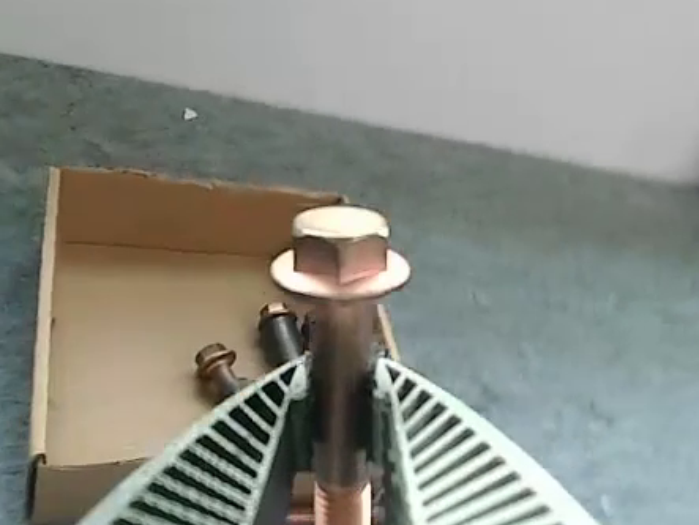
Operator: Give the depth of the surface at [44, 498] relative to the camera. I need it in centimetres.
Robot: Its depth is about 25.9 cm.
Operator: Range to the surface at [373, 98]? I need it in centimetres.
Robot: The depth is 53.6 cm.
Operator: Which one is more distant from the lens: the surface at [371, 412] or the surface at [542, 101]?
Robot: The more distant is the surface at [542, 101].
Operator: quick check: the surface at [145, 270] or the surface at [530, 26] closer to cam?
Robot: The surface at [145, 270] is closer.
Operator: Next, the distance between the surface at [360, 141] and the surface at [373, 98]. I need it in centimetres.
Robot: Roughly 3.4 cm in a straight line.
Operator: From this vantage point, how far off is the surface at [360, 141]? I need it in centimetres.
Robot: Its depth is about 53.2 cm.
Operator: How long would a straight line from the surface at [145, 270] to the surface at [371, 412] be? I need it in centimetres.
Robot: I'd say 28.0 cm.
